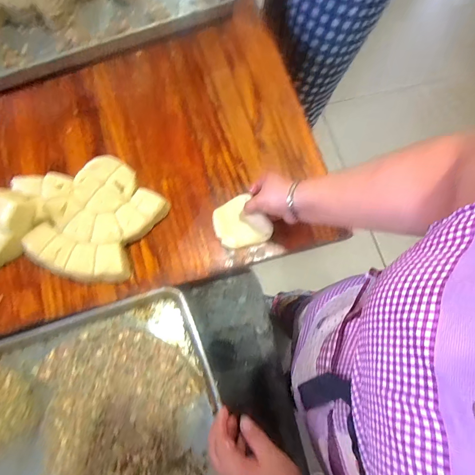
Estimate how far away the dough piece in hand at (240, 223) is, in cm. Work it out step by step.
Edges: (232, 198), (261, 245)
Physical span ≈ 10.1 cm
Span in pixels = √((261 - 232)² + (245 - 198)²) = 55 px
Focal length ≈ 320 px
Distance = focal length · physical span / span in pixels = 320 · 10.1 / 55 = 58.8 cm
